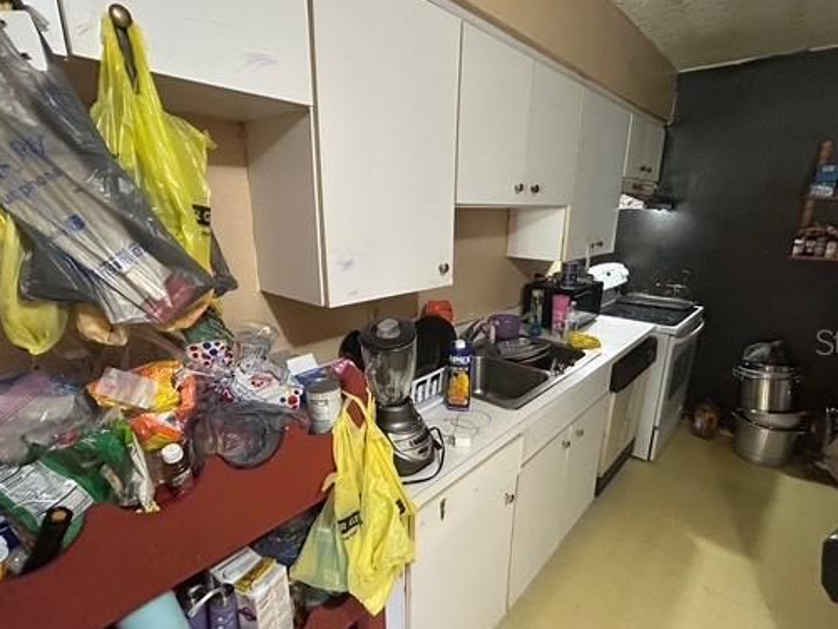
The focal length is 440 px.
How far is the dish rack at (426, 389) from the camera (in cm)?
139.8
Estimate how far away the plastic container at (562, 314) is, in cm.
204.9
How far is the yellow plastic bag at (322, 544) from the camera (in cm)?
83.8
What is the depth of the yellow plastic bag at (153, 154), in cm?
64.4
